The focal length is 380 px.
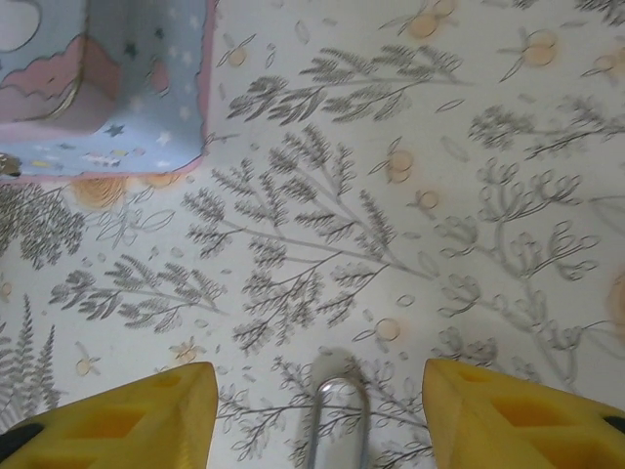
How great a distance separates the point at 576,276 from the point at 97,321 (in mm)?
220

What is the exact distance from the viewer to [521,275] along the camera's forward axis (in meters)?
0.141

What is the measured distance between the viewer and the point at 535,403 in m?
0.070

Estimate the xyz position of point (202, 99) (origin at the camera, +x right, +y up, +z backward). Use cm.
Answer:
(-5.5, 6.6, -18.6)

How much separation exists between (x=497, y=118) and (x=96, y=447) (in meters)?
0.161

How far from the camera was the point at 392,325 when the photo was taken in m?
0.153

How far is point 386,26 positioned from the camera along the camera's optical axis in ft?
0.552

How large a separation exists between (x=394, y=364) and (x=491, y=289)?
0.048m

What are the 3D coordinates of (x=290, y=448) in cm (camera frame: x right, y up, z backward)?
(-1.1, -9.1, -16.0)

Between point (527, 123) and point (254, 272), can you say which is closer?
point (527, 123)

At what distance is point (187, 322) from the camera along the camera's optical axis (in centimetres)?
18.2

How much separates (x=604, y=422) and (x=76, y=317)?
22.5cm

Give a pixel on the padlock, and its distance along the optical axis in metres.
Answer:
[337, 415], 0.156 metres

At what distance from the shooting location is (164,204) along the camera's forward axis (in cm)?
19.3

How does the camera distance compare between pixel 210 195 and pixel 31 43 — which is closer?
pixel 31 43

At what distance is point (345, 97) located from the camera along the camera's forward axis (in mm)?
170

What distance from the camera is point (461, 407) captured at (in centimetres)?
7.1

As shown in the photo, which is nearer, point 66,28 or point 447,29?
point 66,28
